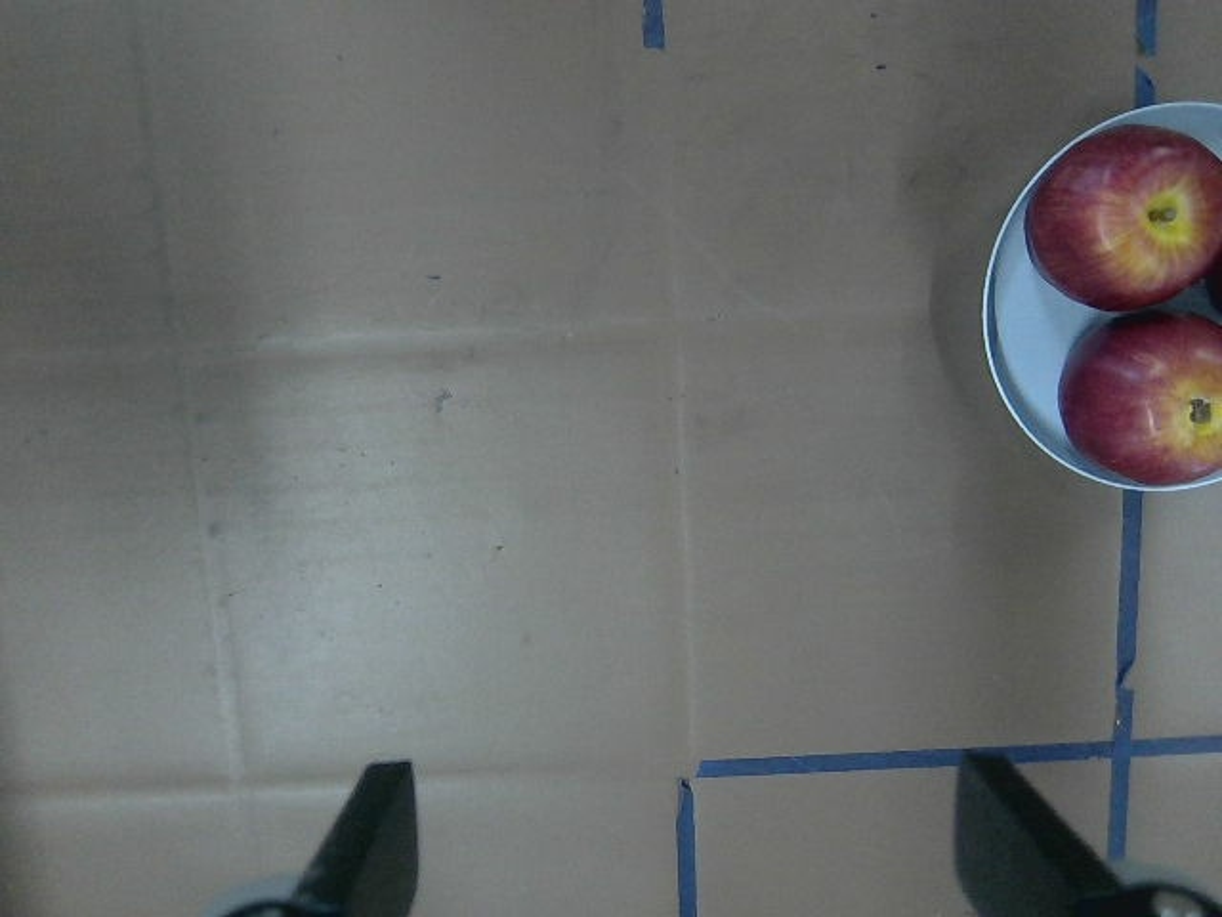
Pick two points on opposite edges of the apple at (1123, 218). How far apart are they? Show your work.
Real span ≈ 7.9 cm
Opposite edges: (1123, 125), (1123, 310)
Span in the image = 310 − 125 = 185 px
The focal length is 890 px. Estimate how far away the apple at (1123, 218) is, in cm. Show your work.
Depth = focal length × real span / span in the image = 890 × 7.9 / 185 = 38.0 cm
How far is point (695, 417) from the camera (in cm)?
45.1
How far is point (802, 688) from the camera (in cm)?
47.3
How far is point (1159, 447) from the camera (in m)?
0.386
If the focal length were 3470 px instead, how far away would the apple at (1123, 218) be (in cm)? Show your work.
Depth = focal length × real span / span in the image = 3470 × 7.9 / 185 = 148.2 cm
